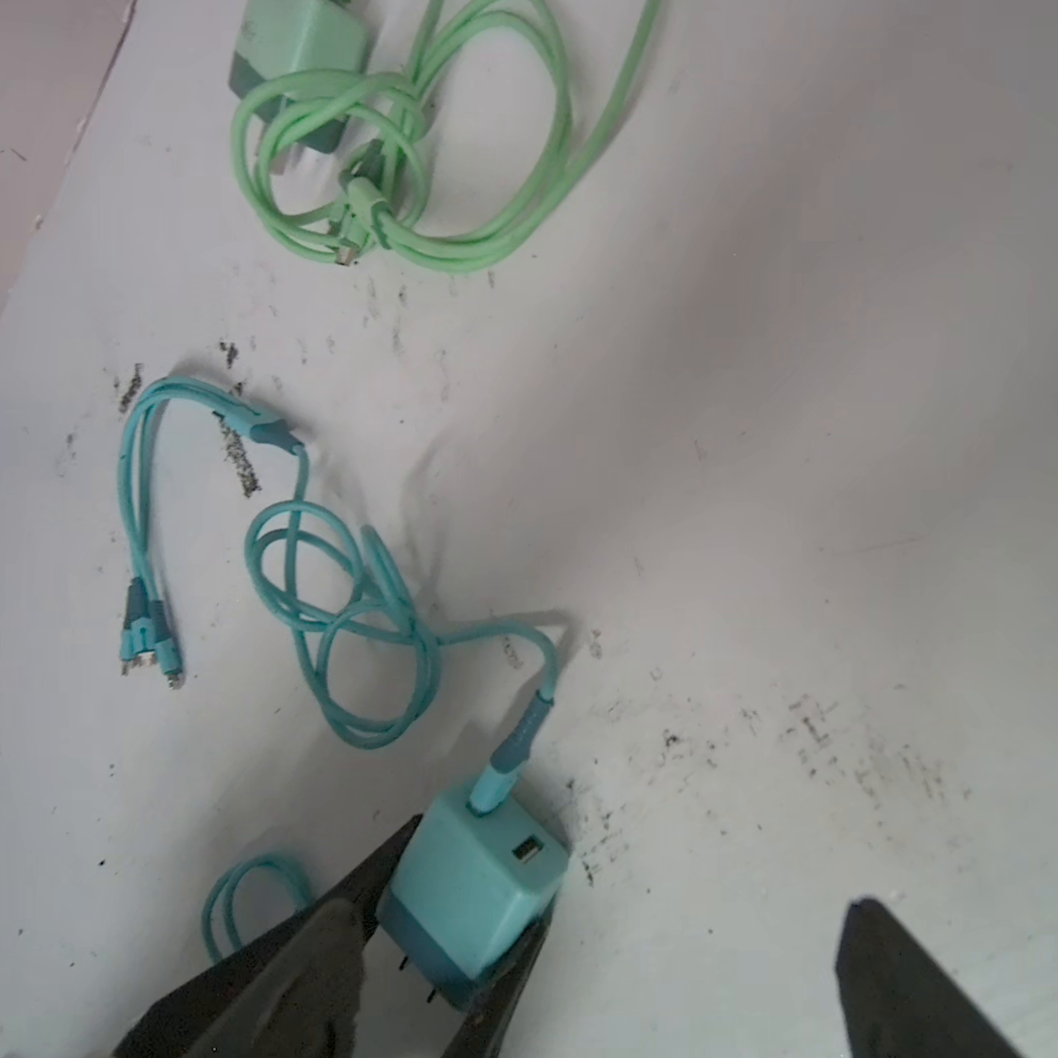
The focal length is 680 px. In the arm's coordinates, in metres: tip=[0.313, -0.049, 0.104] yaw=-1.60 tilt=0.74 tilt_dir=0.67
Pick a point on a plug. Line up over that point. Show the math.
Plug: at (478, 895)
Where the gripper would land: (781, 780)
Offset right in the image ≈ -0.076 m
Offset up in the image ≈ -0.032 m
Image right, in the arm's axes = (cos(yaw), sin(yaw)) = (cos(-1.60), sin(-1.60)) = (-0.029, -1.000)
Image up, in the arm's axes = (-sin(yaw), cos(yaw)) = (1.000, -0.029)
Move = offset right × image right + offset up × image up = -0.076 × (-0.029, -1.000) + (-0.032) × (1.000, -0.029) = (-0.030, 0.077) m
New position = tip + move = (0.313, -0.049) + (-0.030, 0.077) = (0.283, 0.028) m
Distance to move = √((-0.030)² + 0.077²) = 0.083 m
Lined up before the move (within 0.02 m)? 0.083 ≥ 0.02, so no
